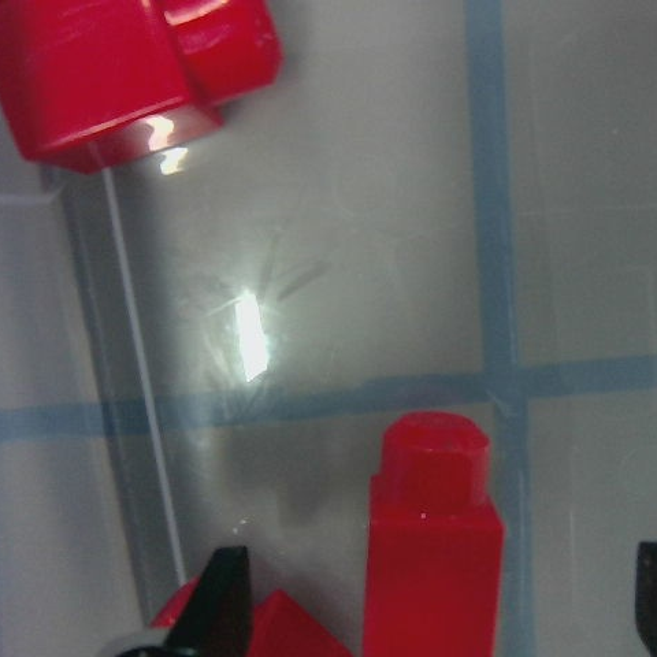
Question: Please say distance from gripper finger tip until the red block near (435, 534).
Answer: 0.7 inches

